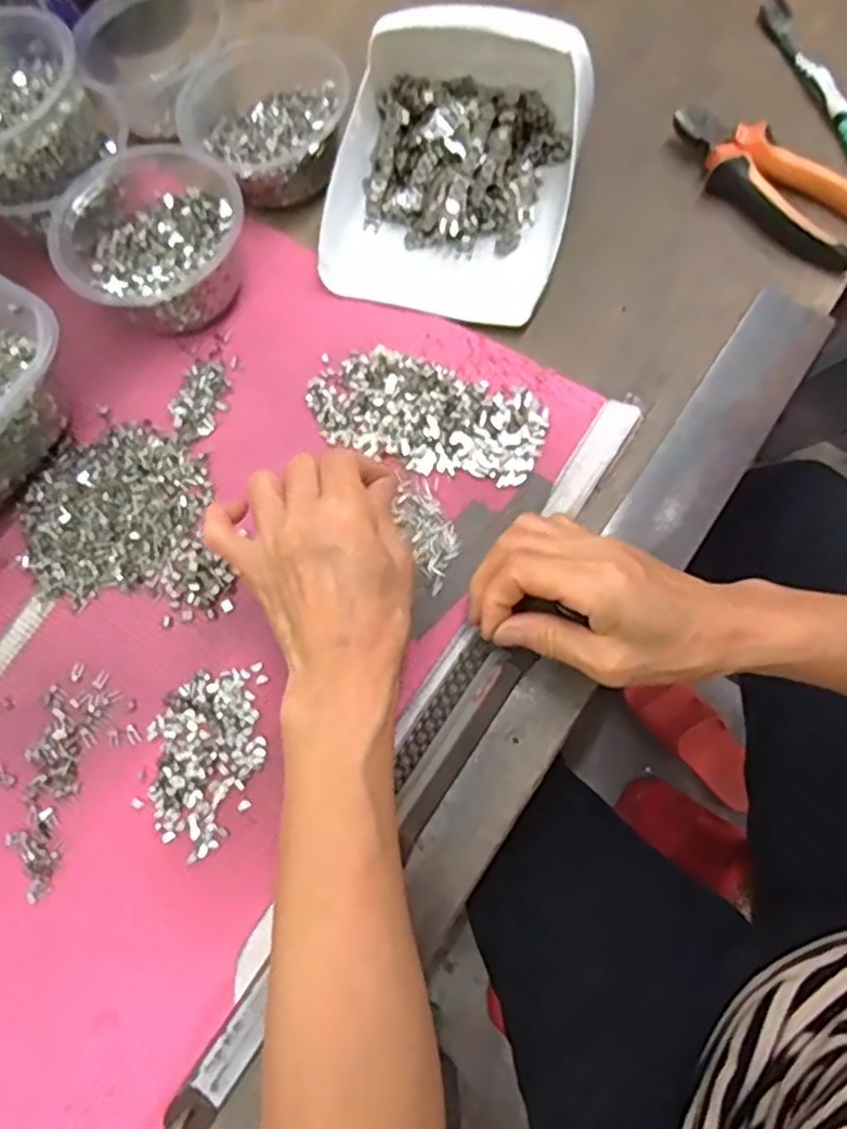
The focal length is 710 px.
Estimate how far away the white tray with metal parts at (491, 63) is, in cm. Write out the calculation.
Edge pixels: (493, 5), (424, 313)
Real size: about 20.0 cm
Apparent size = sqrt((493 - 424)^2 + (313 - 5)^2) = 316 px
Depth = focal length * real size / apparent size = 710 * 20.0 / 316 = 44.9 cm
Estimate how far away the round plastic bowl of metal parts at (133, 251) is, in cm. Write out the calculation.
Edge pixels: (47, 231), (242, 231)
Real size: about 12.5 cm
Apparent size = 242 - 47 = 195 px
Depth = focal length * real size / apparent size = 710 * 12.5 / 195 = 45.5 cm
